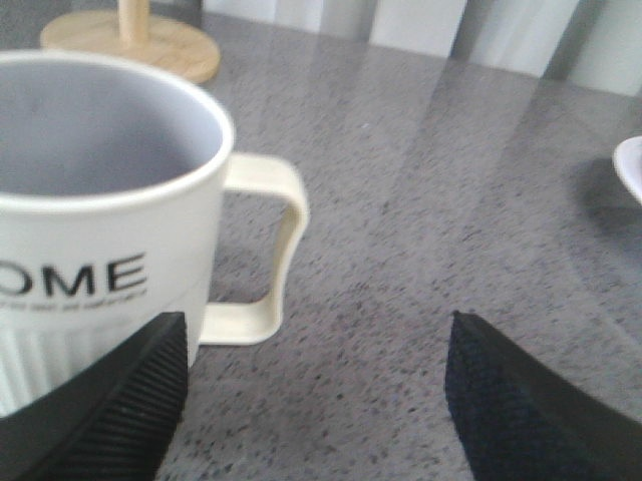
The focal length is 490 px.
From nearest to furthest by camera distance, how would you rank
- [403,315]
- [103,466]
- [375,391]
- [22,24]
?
1. [103,466]
2. [375,391]
3. [403,315]
4. [22,24]

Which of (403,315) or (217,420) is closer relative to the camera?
(217,420)

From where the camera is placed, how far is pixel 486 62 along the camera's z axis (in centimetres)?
58.3

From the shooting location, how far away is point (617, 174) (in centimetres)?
41.2

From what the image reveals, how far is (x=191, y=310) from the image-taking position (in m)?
0.154

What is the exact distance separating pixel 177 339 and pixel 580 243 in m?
0.292

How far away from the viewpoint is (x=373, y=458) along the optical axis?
176 millimetres

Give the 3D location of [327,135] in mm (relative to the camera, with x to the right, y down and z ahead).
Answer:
(7, -68, 361)

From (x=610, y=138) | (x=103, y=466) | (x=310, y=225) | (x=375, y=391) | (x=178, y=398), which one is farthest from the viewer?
(x=610, y=138)

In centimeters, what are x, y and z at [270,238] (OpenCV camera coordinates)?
(-2.5, 0.5, 25.8)

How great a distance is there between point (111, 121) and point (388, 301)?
0.475 feet

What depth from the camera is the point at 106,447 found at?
0.230 ft

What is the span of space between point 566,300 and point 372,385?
13.5cm

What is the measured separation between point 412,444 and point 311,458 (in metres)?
0.039

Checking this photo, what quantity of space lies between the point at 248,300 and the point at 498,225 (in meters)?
0.175

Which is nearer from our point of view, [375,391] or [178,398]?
[178,398]

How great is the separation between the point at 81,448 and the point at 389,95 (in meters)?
0.418

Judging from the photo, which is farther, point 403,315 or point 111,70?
point 403,315

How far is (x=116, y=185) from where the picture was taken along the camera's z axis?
0.609 feet

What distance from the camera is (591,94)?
1.904ft

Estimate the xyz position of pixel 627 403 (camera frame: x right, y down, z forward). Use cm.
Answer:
(13.8, 7.8, 22.1)

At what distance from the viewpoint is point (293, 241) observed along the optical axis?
0.158 metres

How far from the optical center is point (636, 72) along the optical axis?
591 millimetres
